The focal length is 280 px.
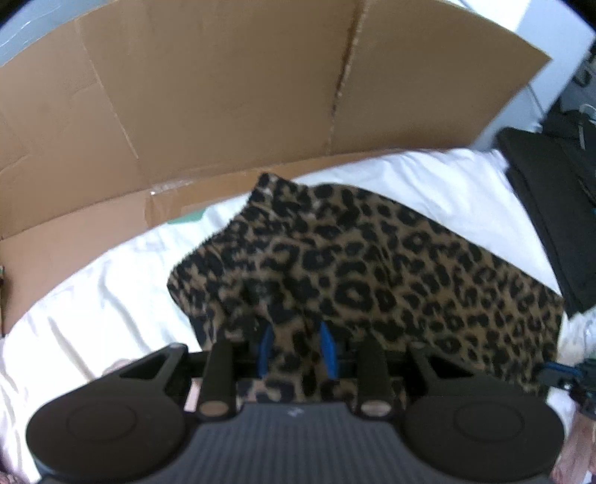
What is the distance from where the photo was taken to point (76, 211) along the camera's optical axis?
25.5 cm

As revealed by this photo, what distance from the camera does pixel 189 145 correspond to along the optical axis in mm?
262

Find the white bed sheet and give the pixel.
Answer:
(93, 298)

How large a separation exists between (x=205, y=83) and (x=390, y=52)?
0.558 ft

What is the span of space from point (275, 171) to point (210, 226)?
10.6cm

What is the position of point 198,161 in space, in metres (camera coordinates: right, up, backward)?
(-0.114, 0.106, -0.281)

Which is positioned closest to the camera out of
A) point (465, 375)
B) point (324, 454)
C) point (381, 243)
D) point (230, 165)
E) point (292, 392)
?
point (324, 454)

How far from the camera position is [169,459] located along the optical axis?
0.131ft

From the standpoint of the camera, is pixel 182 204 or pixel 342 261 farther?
pixel 182 204

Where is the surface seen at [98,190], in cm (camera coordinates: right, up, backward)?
(-24.2, 7.9, -26.1)

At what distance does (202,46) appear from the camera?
168 millimetres

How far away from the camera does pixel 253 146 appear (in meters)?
0.285

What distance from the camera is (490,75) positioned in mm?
204

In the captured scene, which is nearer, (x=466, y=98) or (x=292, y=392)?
(x=292, y=392)

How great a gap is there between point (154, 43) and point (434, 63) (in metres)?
0.252

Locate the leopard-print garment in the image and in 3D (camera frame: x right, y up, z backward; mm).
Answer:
(372, 268), at (55, -9, -210)

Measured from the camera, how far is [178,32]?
0.147 metres

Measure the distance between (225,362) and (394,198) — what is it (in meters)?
0.238

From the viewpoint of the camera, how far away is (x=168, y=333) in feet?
0.664
